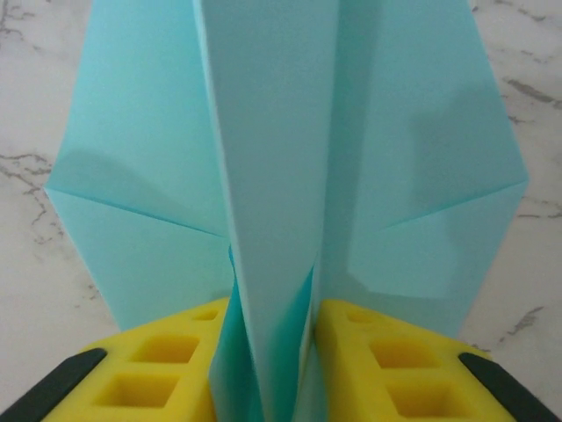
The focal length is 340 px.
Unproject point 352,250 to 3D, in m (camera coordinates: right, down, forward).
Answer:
(0.019, 0.011, 0.090)

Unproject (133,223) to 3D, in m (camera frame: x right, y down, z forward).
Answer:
(-0.040, 0.004, 0.094)

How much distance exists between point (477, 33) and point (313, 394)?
0.104 m

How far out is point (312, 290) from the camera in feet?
0.282

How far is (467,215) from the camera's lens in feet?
0.292

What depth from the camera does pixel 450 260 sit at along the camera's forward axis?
89 mm

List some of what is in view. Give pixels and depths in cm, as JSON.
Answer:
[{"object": "paper plane", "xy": [263, 158], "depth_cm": 7.9}]

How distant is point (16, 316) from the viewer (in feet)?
0.317

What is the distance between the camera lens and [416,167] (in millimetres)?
89

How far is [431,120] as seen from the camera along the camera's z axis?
3.50 inches

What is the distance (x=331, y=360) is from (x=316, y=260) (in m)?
0.024

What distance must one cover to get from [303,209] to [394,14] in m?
0.056

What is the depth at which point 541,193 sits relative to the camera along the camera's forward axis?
8.9 cm

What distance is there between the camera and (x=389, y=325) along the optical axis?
7.4cm
